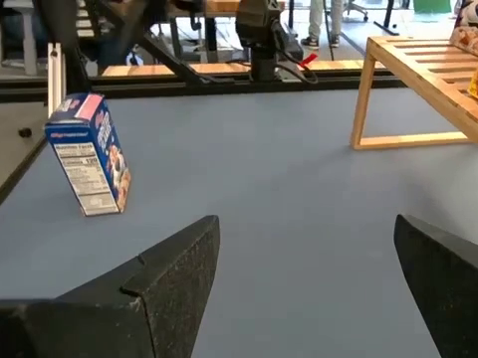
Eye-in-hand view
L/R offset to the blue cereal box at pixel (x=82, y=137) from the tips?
21 centimetres left
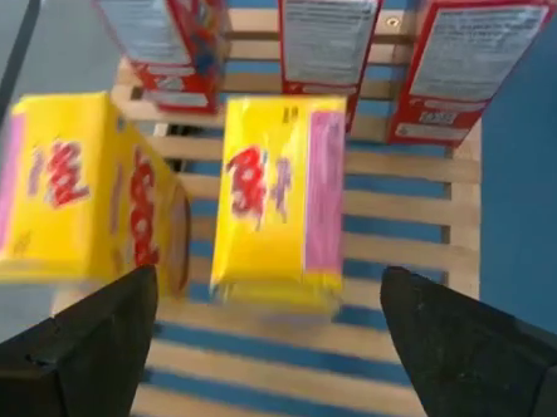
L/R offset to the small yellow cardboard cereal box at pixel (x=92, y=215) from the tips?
6 centimetres left
